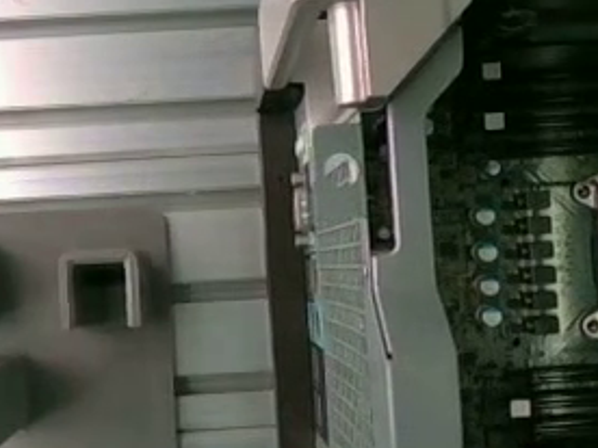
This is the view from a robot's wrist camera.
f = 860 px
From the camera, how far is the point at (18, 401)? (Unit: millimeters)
About 341 millimeters from the camera.
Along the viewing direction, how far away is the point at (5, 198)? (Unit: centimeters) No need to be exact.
Looks like 36 centimeters.
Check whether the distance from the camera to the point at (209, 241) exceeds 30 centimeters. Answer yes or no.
Yes.
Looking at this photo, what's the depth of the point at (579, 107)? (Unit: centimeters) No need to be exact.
37 centimeters from the camera.
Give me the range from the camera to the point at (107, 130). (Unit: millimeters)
Approximately 369 millimeters.
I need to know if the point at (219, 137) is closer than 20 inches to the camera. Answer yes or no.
Yes.
